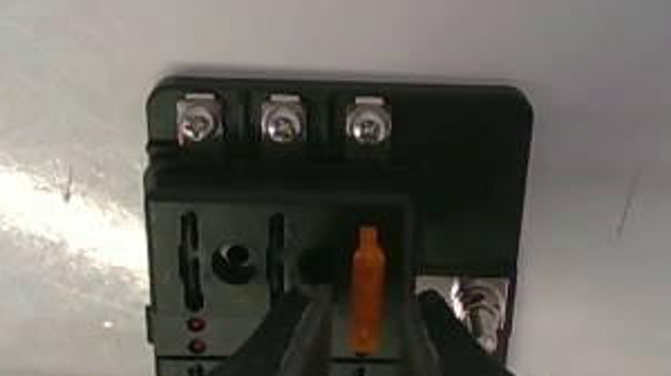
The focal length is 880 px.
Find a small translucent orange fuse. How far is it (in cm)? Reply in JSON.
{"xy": [365, 289], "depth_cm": 15.3}
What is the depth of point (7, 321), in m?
0.180
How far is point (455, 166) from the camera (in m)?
0.163
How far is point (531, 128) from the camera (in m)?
0.163
